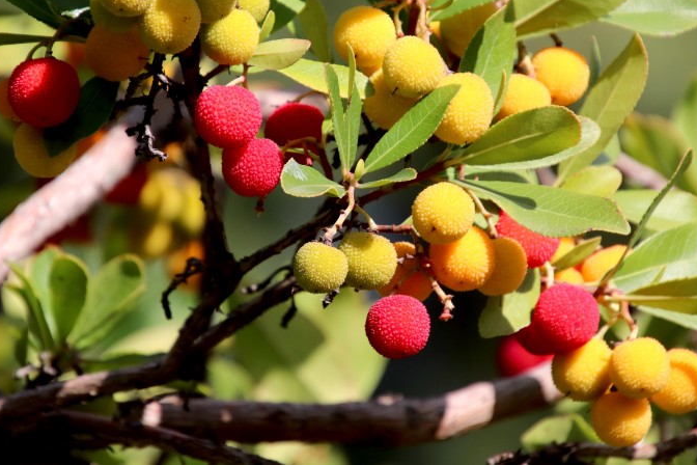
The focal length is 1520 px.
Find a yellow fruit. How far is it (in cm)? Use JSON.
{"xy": [466, 109], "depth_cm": 42.9}
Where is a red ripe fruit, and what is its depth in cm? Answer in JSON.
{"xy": [44, 91], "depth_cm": 42.5}
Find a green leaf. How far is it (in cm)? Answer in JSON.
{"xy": [553, 209], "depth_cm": 43.9}
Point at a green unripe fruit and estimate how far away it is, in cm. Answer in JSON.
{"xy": [170, 22], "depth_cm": 40.3}
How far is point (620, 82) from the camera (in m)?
0.497
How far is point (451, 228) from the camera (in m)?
0.418
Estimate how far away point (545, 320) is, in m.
0.467
